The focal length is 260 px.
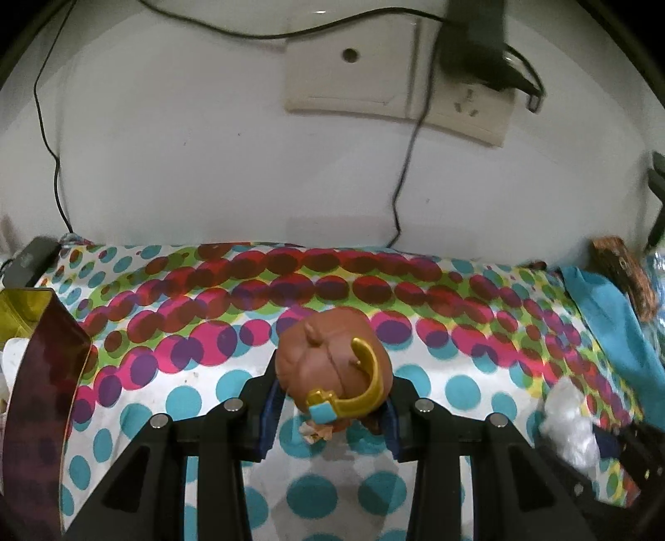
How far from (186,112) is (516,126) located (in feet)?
0.851

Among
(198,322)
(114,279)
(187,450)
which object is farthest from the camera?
(114,279)

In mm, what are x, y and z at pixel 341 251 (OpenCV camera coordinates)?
(12, -31, 221)

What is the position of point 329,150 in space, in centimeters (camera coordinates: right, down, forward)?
(0.1, -9.9, 16.7)

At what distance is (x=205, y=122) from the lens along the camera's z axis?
14.6 centimetres

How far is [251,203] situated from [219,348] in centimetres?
11.9

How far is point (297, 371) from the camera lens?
0.262 feet

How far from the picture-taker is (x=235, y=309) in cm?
16.9

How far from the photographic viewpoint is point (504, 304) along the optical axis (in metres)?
0.187

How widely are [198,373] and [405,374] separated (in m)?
0.124

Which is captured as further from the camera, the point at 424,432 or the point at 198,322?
the point at 198,322

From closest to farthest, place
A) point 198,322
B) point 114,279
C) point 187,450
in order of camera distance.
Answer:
point 187,450 → point 198,322 → point 114,279

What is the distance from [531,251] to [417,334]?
0.195m

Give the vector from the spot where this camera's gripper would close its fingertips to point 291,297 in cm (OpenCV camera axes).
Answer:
(-2.6, -2.7, 5.0)

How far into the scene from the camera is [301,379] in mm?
78

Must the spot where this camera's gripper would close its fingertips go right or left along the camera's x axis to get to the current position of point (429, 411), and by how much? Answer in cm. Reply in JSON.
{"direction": "right", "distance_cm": 3.2}

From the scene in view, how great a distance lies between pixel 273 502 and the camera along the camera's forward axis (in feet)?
0.287

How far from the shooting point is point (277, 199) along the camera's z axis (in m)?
0.196

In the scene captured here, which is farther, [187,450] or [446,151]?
[446,151]

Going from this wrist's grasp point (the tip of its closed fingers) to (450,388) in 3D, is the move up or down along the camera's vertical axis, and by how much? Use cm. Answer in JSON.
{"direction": "down", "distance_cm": 2.7}

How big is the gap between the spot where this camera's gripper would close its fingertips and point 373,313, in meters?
0.057

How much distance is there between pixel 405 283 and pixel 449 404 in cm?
10.0

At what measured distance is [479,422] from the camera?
0.066 meters

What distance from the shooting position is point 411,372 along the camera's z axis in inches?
5.63

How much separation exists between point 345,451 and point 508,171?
0.788ft

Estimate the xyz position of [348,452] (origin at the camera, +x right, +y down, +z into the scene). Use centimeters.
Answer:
(1.0, 8.3, 11.0)

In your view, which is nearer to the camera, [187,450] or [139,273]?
[187,450]
